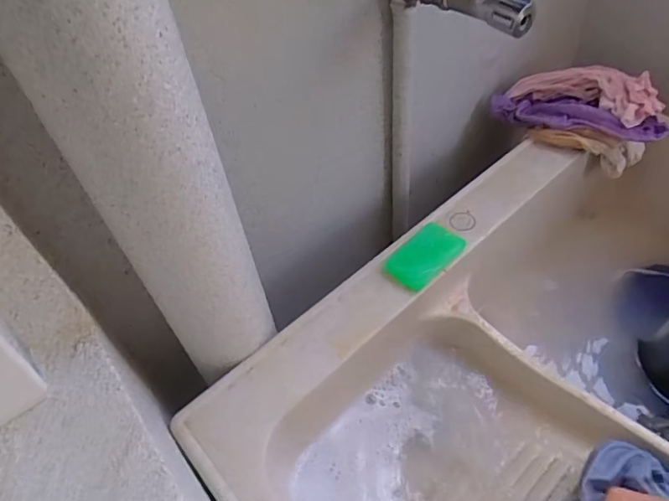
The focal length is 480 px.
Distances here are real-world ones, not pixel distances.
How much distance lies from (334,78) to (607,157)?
46.5 cm

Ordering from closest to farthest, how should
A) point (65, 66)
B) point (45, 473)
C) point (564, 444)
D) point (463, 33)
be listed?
point (65, 66) < point (45, 473) < point (564, 444) < point (463, 33)

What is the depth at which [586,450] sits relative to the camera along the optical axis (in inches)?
20.94

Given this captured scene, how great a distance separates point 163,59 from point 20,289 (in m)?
0.22

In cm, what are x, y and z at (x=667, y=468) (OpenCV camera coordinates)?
(33.6, 22.0, 48.0)

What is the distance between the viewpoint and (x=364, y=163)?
713mm

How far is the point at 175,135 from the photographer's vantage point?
0.34 m

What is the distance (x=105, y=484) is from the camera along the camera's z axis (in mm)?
340

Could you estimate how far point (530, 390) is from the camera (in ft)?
1.97

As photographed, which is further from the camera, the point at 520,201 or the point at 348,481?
the point at 520,201

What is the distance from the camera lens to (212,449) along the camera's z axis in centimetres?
48.3

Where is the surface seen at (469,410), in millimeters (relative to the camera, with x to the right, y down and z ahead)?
(168, 198, 591)

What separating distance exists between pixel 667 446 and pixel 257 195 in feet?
1.74

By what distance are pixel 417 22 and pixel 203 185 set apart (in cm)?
34.8

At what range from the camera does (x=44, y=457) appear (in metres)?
0.35

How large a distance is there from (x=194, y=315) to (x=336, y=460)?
25.1 centimetres

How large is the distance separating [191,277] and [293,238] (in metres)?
0.29

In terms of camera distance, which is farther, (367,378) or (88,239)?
(367,378)

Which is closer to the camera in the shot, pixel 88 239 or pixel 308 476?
pixel 88 239

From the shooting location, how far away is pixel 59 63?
0.895 ft

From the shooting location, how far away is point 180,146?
345 mm

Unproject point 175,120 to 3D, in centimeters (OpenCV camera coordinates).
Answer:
(-11.1, -9.1, 33.3)

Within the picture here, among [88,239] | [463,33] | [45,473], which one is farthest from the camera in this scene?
[463,33]
